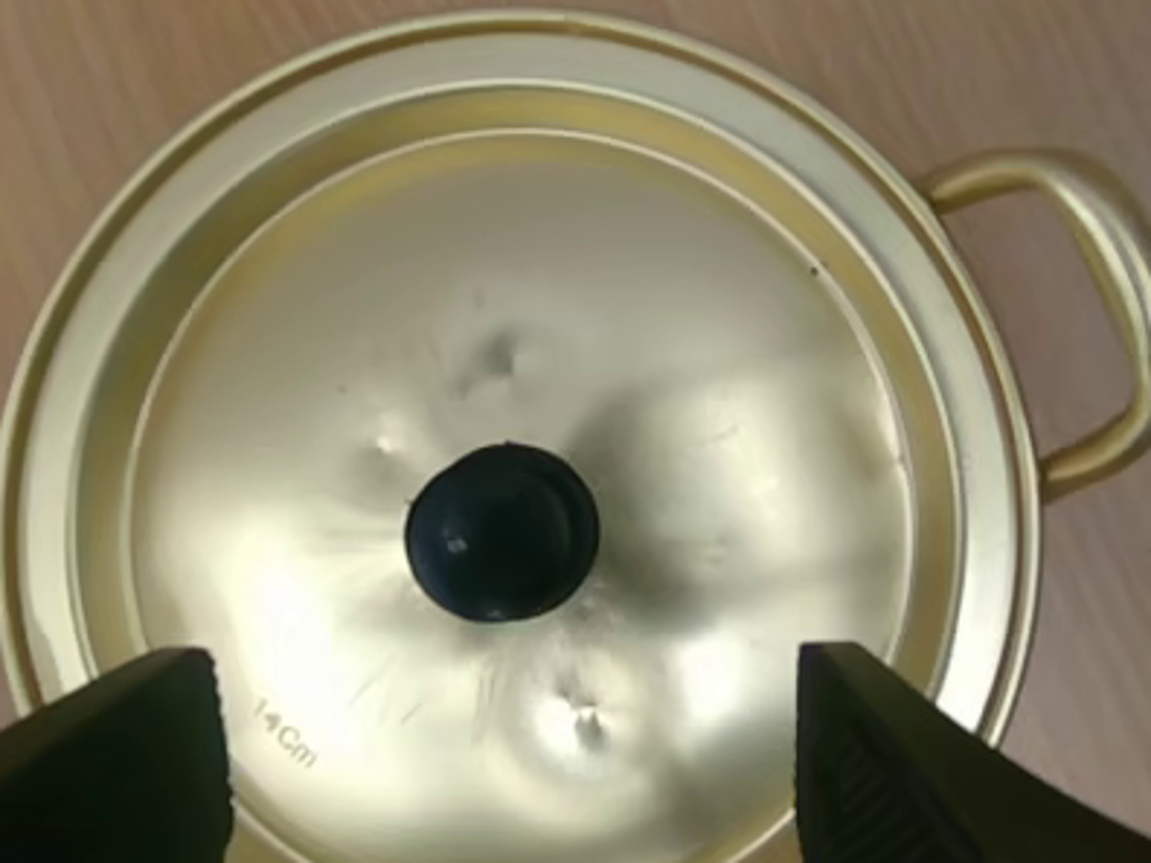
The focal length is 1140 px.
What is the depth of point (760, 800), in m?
0.18
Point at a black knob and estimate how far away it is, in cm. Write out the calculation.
Pixel: (501, 530)
Opposite edges: (435, 604), (571, 468)
Size in pixels = √((571 − 435)² + (604 − 468)²) = 192 px
Actual size ≈ 2.8 cm
Distance = focal length × actual size ÷ size in pixels = 1140 × 2.8 ÷ 192 = 16.6 cm
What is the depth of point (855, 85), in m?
0.25
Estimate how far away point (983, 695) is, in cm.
17.7
